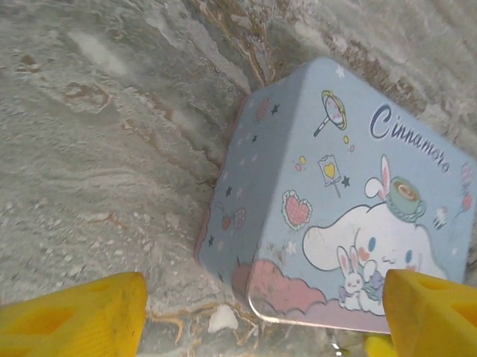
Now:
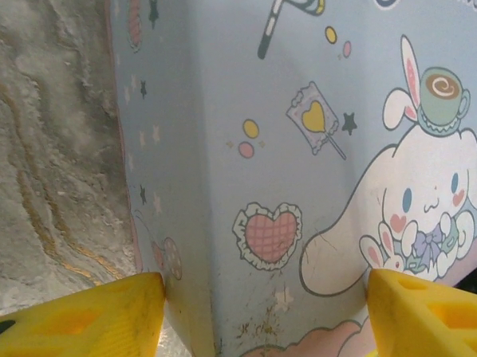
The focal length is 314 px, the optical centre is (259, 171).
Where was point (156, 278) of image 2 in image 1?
on the gripper
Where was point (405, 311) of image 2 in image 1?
on the gripper
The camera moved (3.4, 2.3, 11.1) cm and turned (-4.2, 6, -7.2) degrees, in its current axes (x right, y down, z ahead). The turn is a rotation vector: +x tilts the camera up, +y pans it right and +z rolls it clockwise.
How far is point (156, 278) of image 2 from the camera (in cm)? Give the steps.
Same point in image 1: it moves with the camera, so can't triangulate
Depth ≈ 8.8 cm
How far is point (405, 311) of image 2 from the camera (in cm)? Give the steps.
Same point in image 1: it moves with the camera, so can't triangulate
Depth ≈ 6.9 cm
